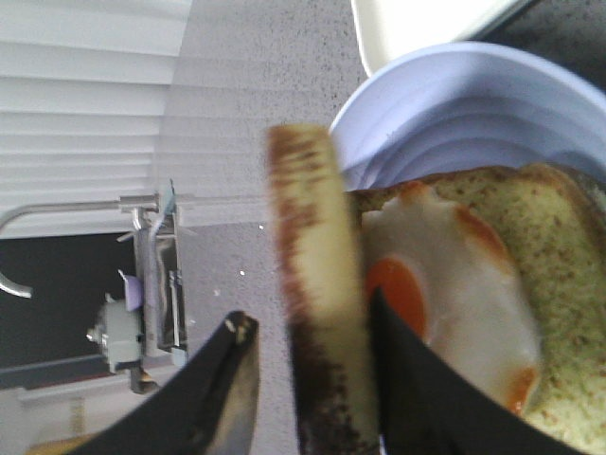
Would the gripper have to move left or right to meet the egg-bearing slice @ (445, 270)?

right

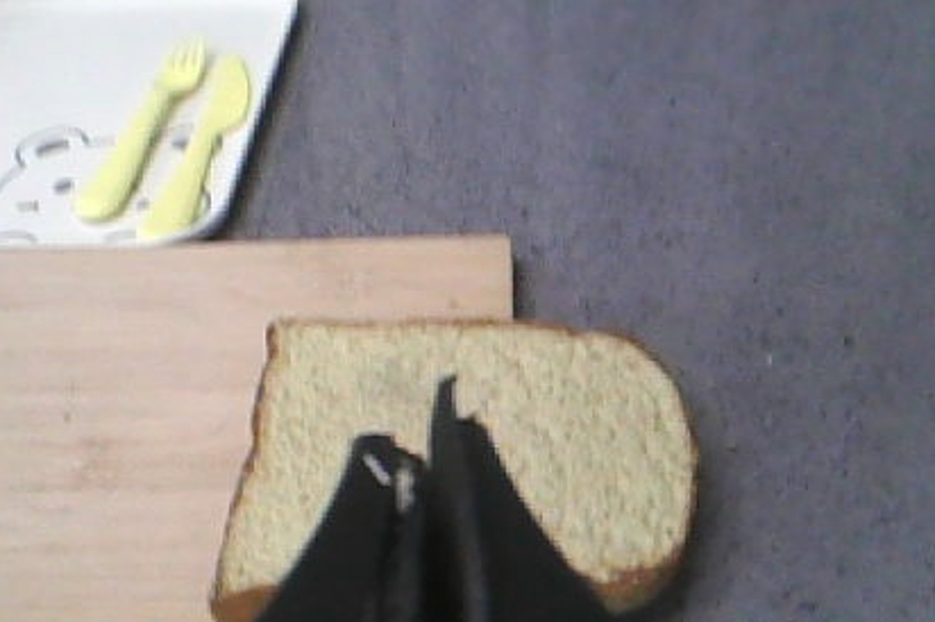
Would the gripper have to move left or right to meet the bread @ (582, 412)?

right

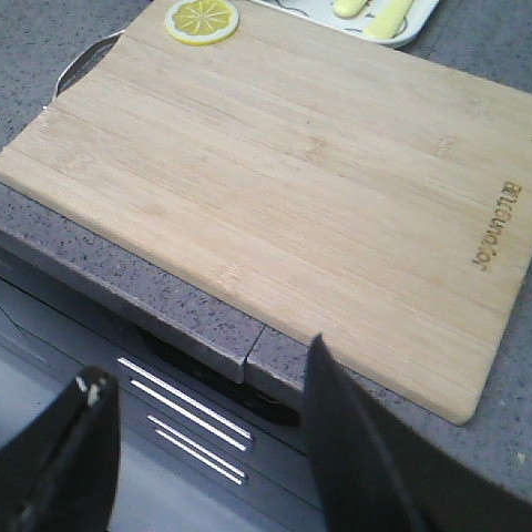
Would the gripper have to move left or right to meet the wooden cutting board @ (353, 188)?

right

